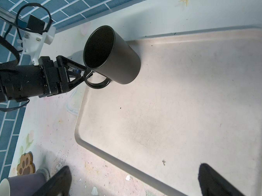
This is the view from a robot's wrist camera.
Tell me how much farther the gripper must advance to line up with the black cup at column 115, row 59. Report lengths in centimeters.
17.9 cm along the approach axis.
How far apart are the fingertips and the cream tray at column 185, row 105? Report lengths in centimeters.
17.6 cm in a straight line.
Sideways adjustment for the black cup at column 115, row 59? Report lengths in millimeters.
Something like 30 mm left.
